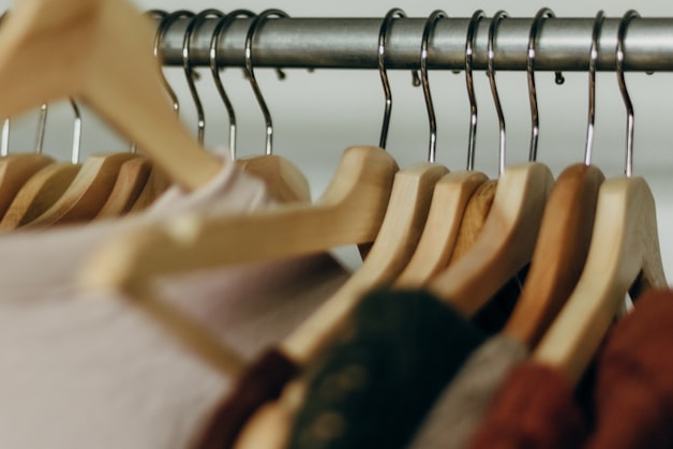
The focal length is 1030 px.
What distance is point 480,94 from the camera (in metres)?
0.90

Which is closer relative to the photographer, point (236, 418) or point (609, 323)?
point (236, 418)

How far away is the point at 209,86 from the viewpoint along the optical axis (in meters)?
0.97

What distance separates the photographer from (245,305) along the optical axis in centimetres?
47

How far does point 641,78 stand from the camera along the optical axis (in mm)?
866

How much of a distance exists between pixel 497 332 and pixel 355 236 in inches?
3.7

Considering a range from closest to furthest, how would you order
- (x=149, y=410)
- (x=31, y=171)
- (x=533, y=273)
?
(x=149, y=410) → (x=533, y=273) → (x=31, y=171)

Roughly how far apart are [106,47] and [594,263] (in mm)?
246

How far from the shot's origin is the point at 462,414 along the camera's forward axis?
0.36m

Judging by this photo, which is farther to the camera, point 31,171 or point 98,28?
point 31,171

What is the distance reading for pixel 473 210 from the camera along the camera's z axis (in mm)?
534

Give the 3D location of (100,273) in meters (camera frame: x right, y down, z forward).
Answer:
(-0.07, 0.02, 0.32)

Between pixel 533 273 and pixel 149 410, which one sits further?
pixel 533 273

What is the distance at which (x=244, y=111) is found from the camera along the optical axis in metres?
0.95

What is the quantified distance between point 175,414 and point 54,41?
16cm

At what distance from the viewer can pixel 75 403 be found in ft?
1.28

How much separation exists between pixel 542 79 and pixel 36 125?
485 mm

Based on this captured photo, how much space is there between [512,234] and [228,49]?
21 cm

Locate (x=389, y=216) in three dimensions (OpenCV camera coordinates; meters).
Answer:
(0.03, 0.00, 0.52)

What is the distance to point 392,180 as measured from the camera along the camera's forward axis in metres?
0.55

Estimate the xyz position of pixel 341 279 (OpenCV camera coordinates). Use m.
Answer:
(0.00, 0.03, 0.54)

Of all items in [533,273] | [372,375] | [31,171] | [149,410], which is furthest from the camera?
[31,171]

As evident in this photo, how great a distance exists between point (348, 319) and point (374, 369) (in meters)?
0.02
